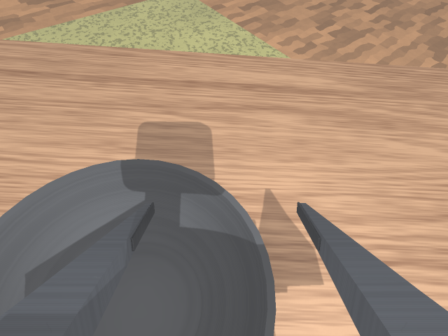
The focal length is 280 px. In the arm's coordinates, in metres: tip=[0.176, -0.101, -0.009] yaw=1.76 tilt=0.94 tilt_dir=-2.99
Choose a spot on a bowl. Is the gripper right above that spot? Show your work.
Bowl: at (173, 263)
Spot straight below the gripper: (224, 217)
Gap right in the picture ≈ -0.025 m
Gap up in the picture ≈ -0.013 m
Picture right, in the arm's axes = (cos(yaw), sin(yaw)) = (cos(1.76), sin(1.76)) = (-0.188, 0.982)
Picture up, in the arm's axes = (-sin(yaw), cos(yaw)) = (-0.982, -0.188)
Move = gap right × picture right + gap up × picture up = -0.025 × (-0.188, 0.982) + (-0.013) × (-0.982, -0.188) = (0.017, -0.022) m
Target = tip + move = (0.176, -0.101) + (0.017, -0.022) = (0.193, -0.123) m
Distance to move = √(0.017² + (-0.022)²) = 0.028 m
Lined up (within 0.02 m)? 0.028 ≥ 0.02, so no
